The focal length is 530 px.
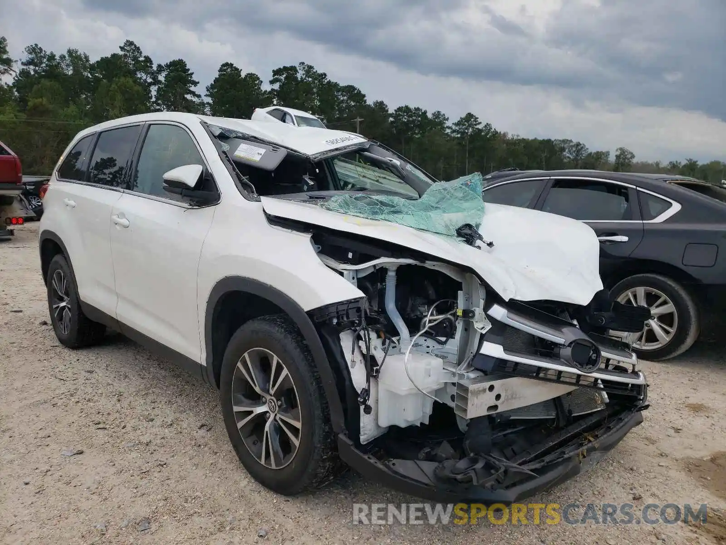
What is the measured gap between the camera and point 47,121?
50906 millimetres

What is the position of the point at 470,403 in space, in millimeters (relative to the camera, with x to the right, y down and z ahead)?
(435, 532, 2164)

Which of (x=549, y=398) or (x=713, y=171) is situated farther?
(x=713, y=171)

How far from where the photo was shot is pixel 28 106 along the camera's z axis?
55250mm

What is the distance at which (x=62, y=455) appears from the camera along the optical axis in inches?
123

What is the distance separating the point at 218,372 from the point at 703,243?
158 inches

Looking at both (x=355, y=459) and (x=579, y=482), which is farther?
(x=579, y=482)

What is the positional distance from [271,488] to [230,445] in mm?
639

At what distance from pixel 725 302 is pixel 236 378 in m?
3.97

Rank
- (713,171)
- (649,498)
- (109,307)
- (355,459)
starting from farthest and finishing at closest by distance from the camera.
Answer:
(713,171) > (109,307) > (649,498) > (355,459)

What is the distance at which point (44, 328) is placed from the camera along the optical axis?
218 inches

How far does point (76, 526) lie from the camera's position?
2.50 meters

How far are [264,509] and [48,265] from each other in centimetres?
375

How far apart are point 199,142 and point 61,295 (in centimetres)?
251

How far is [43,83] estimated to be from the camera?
64.5 m

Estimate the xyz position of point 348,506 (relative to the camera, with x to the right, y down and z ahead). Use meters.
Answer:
(-0.07, 1.17, 2.67)

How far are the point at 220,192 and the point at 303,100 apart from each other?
175 ft

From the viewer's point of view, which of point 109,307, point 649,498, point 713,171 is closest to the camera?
point 649,498

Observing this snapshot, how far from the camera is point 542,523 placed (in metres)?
2.57

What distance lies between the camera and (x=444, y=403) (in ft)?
7.61

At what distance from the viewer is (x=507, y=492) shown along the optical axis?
2111 mm

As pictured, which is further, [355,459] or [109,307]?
[109,307]

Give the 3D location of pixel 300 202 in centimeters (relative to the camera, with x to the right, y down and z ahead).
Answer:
(-33, -37, 283)
